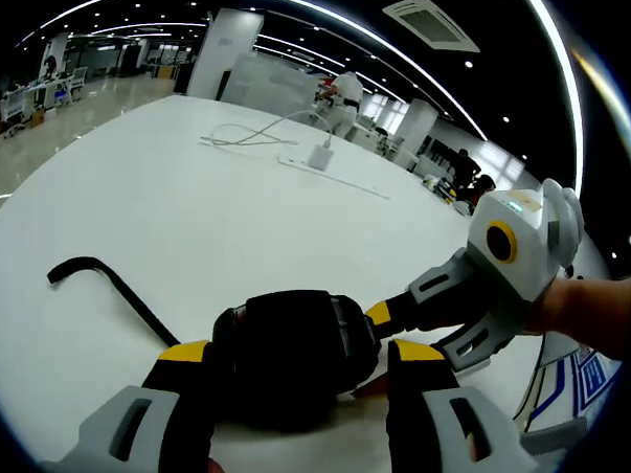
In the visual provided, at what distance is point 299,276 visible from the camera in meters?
0.22

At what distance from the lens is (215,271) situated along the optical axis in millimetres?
176

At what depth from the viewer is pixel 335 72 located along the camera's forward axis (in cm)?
522.1

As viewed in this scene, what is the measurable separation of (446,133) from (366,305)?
7020 millimetres

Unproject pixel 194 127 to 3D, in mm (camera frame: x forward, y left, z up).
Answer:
(419, 283, 261)

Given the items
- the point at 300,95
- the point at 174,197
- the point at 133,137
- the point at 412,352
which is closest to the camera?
the point at 412,352

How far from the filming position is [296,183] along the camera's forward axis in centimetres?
38.0

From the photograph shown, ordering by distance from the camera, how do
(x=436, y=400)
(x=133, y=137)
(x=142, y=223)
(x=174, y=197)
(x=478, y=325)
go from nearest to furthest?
1. (x=436, y=400)
2. (x=478, y=325)
3. (x=142, y=223)
4. (x=174, y=197)
5. (x=133, y=137)

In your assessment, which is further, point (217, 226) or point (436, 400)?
point (217, 226)

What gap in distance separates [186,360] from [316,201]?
1.031 feet

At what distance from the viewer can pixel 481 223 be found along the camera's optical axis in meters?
0.11

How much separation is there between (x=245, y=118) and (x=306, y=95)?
427mm

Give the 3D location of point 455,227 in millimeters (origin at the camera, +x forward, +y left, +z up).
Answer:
(726, -538, 37)

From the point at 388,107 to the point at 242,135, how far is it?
6796mm

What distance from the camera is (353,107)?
2378 millimetres

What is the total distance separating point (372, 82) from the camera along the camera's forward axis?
16.930ft

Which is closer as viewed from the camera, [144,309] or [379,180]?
[144,309]

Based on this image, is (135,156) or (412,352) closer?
(412,352)

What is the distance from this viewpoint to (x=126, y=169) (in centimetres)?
21.4

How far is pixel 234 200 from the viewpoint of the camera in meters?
0.27

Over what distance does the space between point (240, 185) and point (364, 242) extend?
0.20m

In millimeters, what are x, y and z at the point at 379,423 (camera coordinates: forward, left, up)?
(123, -53, -148)

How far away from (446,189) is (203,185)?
1.20 m
